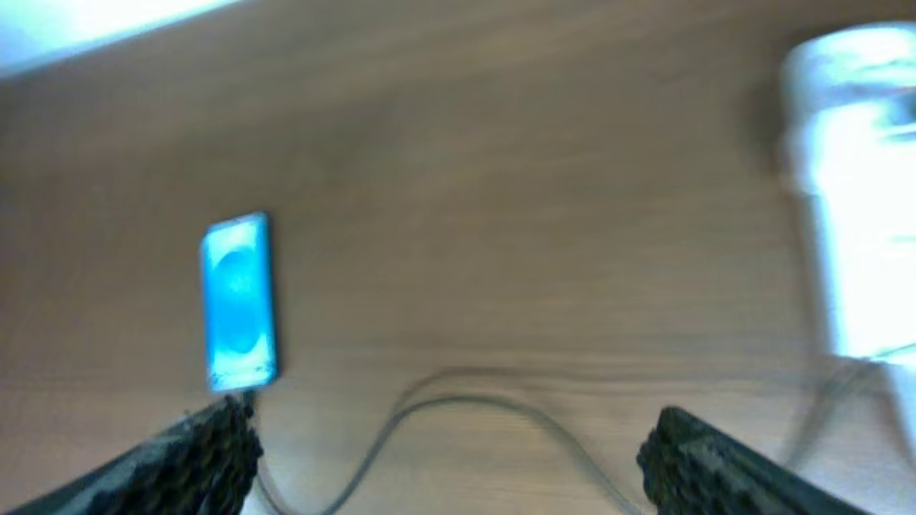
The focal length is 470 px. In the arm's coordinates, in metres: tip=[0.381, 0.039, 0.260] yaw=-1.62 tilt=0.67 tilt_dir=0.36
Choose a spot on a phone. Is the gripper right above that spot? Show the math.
Phone: at (236, 242)
Going straight down, the gripper lands at: (565, 364)
Gap right in the picture: about -0.308 m
Gap up in the picture: about 0.110 m
Picture right, in the arm's axes = (cos(yaw), sin(yaw)) = (cos(-1.62), sin(-1.62)) = (-0.049, -0.999)
Picture up, in the arm's axes = (-sin(yaw), cos(yaw)) = (0.999, -0.049)
Move = gap right * picture right + gap up * picture up = -0.308 * (-0.049, -0.999) + 0.110 * (0.999, -0.049) = (0.125, 0.302) m
New position = tip + move = (0.381, 0.039) + (0.125, 0.302) = (0.506, 0.341) m
Distance to move = sqrt(0.125^2 + 0.302^2) = 0.327 m
Lined up (within 0.02 m)? 0.327 >= 0.02, so no
